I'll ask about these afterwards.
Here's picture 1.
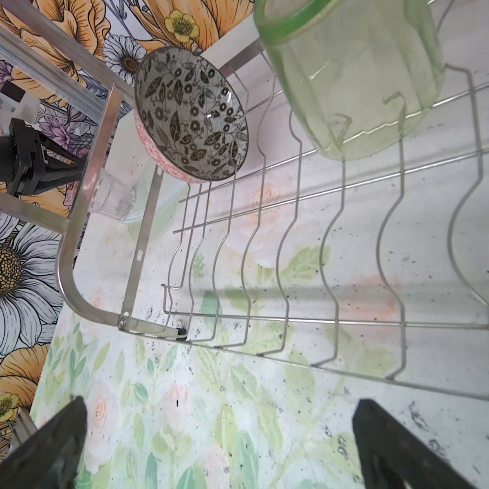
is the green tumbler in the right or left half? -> Right
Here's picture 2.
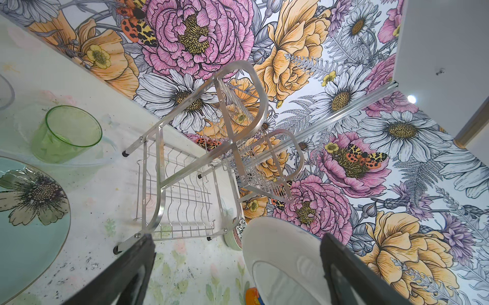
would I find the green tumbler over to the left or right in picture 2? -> Left
